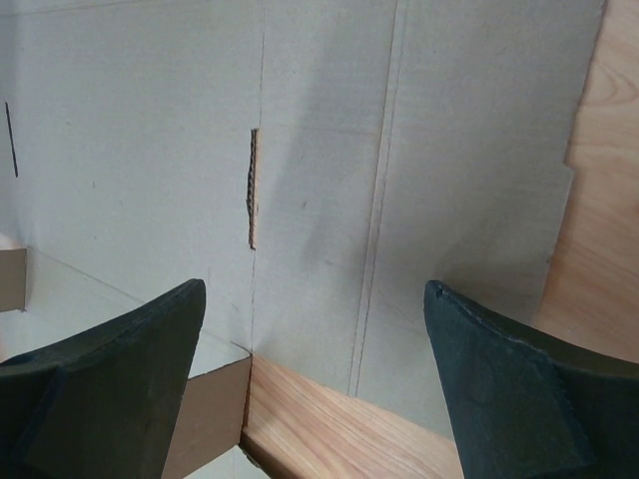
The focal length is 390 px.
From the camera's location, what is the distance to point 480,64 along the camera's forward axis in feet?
0.42

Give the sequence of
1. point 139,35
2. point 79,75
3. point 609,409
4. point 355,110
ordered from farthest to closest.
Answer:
point 79,75
point 139,35
point 355,110
point 609,409

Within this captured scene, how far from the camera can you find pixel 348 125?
158mm

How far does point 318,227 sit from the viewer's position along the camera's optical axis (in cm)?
17.6

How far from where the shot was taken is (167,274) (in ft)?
0.79

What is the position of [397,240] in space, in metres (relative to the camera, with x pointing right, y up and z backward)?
(0.033, -0.002, -0.158)

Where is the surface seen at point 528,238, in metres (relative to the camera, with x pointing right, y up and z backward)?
(0.073, 0.000, -0.132)

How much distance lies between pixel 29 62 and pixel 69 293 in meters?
0.18

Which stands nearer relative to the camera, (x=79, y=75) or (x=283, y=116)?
(x=283, y=116)

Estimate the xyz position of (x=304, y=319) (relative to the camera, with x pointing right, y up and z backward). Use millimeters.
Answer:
(-6, -41, -192)

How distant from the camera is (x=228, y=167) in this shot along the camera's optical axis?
0.647ft

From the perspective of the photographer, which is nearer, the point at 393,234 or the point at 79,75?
the point at 393,234

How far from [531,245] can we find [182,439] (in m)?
0.17

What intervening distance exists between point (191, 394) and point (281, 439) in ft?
0.22

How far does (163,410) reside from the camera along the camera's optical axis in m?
0.11

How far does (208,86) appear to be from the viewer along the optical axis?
193 mm

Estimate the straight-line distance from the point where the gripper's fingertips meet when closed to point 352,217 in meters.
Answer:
0.04

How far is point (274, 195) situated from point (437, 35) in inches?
3.75

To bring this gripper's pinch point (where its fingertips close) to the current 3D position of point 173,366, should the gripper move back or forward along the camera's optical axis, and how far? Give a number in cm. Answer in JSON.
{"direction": "back", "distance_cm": 3.0}

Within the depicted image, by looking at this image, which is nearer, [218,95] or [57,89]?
[218,95]

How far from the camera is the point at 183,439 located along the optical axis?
0.599 feet

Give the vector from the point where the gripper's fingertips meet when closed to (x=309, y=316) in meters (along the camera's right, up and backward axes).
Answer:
(0.003, -0.019, -0.041)

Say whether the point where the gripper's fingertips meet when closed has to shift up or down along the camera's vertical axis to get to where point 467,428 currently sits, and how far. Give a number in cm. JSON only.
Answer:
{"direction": "down", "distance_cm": 3.4}

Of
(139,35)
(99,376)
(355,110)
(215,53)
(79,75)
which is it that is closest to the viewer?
(99,376)

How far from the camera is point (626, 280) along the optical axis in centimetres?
12.1

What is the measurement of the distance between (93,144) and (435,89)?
224mm

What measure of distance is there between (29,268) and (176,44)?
270 mm
